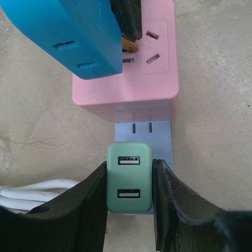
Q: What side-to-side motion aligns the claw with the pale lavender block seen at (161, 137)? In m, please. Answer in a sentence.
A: The off-center distance of the pale lavender block seen at (161, 137) from the gripper centerline is 0.018 meters right.
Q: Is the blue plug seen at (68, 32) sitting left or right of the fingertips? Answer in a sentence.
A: Measured against the claw, the blue plug seen at (68, 32) lies left.
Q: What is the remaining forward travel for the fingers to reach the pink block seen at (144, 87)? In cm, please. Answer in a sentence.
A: Moving straight along its axis, the tool tip reaches the level of the pink block seen at (144, 87) after 1.4 centimeters.
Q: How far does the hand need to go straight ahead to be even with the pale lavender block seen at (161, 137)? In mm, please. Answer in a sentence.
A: The forward distance from the fingertips along the approach axis to the pale lavender block seen at (161, 137) is 26 millimeters.
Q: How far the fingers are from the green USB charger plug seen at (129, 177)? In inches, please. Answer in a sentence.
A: The green USB charger plug seen at (129, 177) is located 1.0 inches from the end effector's fingertips.
